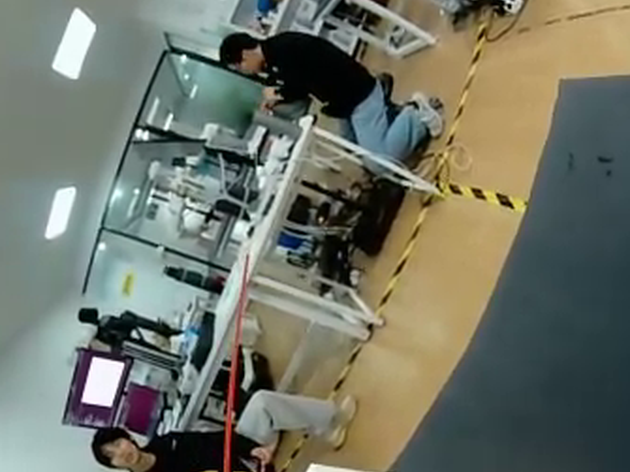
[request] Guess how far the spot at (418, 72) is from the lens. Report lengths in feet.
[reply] Somewhere near 8.6ft.
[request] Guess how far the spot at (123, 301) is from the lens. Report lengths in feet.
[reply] Somewhere near 16.3ft.
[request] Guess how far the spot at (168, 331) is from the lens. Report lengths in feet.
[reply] Somewhere near 10.5ft.
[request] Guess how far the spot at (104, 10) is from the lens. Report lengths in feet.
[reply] Somewhere near 10.0ft.
